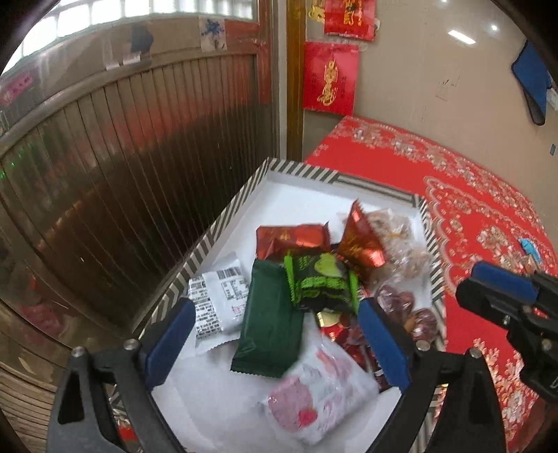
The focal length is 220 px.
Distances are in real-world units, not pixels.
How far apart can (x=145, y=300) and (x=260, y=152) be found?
537 mm

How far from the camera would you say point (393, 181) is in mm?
319

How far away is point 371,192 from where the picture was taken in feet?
0.847

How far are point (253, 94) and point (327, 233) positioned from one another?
1.590 ft

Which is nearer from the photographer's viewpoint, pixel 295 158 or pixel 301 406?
pixel 301 406

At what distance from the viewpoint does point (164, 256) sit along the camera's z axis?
1.338 ft

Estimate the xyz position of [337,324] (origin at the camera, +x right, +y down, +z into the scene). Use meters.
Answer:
(0.049, 0.068, 0.157)

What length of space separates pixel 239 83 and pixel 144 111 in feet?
0.894

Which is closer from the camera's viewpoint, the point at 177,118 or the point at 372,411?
the point at 372,411

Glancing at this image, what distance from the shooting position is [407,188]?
30.8cm

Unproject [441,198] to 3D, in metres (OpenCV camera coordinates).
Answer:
(0.299, -0.074, 0.295)

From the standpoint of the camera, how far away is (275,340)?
5.57 inches

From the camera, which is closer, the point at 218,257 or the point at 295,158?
the point at 218,257

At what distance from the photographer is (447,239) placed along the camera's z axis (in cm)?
23.3

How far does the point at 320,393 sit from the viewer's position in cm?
11.7

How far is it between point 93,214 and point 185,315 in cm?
27.4

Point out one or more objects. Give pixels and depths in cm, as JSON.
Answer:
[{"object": "striped-rim tray", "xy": [223, 223], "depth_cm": 21.3}, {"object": "white barcode packet", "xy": [220, 296], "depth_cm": 16.5}, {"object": "dark green packet", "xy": [272, 321], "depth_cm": 15.1}, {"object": "pink-and-white strawberry packet", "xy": [317, 394], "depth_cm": 11.7}, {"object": "red foil pouch", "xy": [359, 240], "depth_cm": 15.4}, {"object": "lime-and-black packet", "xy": [321, 279], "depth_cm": 15.5}]

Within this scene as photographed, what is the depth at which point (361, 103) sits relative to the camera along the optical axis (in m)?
0.557
